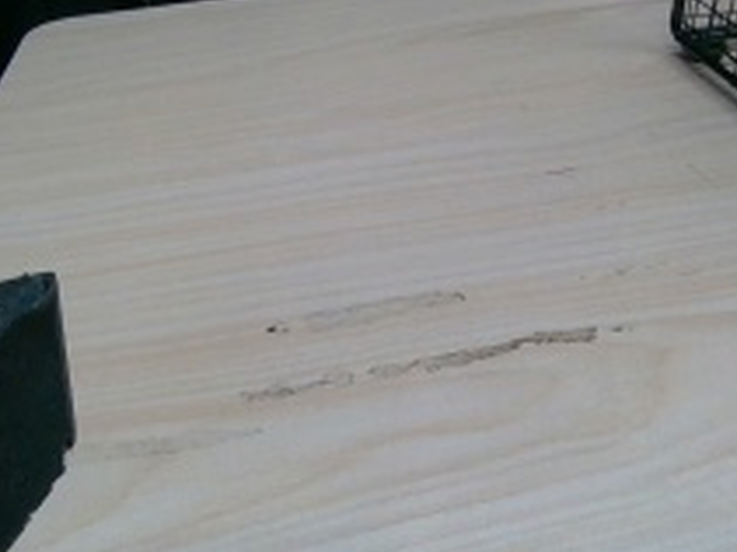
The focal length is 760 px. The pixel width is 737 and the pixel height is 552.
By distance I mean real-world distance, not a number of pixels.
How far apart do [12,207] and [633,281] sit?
0.237 m

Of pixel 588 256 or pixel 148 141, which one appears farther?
pixel 148 141

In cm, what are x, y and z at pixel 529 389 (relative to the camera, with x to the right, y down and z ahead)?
(4.3, 3.0, 20.3)

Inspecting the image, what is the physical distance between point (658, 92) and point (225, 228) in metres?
0.201

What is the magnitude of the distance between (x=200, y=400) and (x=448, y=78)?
0.714 ft

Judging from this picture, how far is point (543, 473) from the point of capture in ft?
0.595

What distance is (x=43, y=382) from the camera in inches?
3.20

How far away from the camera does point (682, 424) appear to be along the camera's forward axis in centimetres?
18.9

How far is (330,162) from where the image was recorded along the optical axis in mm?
310

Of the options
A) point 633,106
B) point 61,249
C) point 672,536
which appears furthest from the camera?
point 633,106

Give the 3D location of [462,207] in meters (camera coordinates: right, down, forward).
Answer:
(0.034, -0.025, 0.276)

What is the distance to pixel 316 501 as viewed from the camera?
181 mm

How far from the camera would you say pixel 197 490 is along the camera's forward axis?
0.186 meters

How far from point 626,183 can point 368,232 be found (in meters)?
0.098

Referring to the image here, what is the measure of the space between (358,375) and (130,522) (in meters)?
0.069

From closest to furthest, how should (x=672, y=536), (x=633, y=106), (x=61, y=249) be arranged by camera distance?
(x=672, y=536), (x=61, y=249), (x=633, y=106)

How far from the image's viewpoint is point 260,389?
0.697 ft

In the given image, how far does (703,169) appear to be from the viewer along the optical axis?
28.2cm

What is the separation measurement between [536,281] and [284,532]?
0.112 metres

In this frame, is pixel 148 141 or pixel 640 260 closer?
pixel 640 260

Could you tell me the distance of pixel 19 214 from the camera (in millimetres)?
298

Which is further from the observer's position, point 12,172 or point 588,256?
point 12,172

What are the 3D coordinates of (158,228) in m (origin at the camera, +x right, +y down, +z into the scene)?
(-0.078, -0.018, 0.282)
